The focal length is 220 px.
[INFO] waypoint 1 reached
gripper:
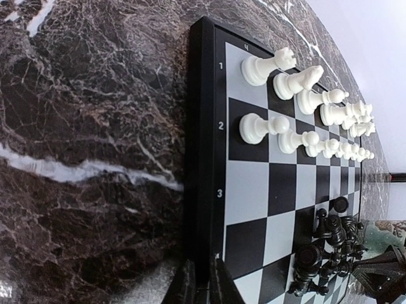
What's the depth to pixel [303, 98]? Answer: approx. 0.147 m
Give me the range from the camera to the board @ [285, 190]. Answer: approx. 0.131 m
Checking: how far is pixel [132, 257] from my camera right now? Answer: approx. 0.090 m
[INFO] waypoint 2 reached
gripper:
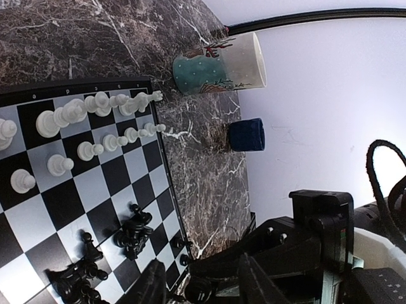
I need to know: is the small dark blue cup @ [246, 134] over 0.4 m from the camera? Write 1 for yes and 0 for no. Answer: 1
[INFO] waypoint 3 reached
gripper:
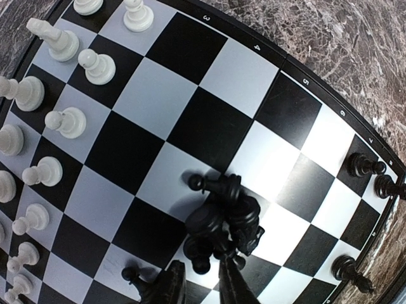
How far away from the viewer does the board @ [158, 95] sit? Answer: approx. 0.102 m
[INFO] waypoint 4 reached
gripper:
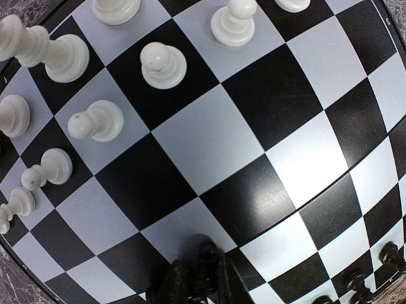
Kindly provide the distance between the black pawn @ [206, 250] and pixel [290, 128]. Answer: approx. 0.061 m
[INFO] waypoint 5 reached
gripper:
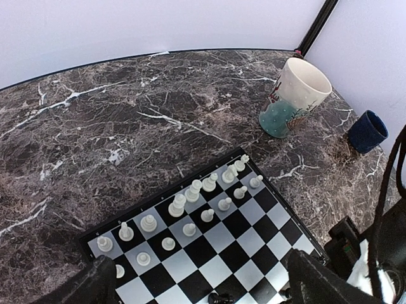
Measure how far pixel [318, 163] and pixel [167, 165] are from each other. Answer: approx. 0.305 m
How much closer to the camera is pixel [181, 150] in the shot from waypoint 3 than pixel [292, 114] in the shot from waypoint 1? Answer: 0.038 m
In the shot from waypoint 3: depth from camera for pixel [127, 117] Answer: approx. 0.102 m
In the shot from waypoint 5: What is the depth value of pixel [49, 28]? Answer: approx. 0.317 m
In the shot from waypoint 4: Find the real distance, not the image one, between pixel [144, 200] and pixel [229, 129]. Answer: approx. 0.045 m
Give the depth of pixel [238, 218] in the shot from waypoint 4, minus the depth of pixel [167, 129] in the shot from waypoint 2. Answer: -0.226 m
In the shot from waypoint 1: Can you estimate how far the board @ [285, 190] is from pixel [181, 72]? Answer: approx. 0.096 m
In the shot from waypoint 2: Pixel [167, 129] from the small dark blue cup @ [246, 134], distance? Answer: approx. 0.294 m
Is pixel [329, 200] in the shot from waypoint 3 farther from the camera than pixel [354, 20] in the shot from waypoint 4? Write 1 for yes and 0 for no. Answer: 1
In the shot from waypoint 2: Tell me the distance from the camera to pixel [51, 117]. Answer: approx. 0.128 m
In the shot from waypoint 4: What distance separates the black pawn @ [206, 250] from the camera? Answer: approx. 0.087 m
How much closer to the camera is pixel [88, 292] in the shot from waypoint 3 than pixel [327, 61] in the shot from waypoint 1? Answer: 0.130 m
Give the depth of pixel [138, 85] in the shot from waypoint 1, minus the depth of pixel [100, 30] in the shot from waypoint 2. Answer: -0.102 m
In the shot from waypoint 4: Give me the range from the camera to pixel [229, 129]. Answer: approx. 0.080 m
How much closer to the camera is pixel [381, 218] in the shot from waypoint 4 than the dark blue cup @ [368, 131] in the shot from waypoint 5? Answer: 0.325 m
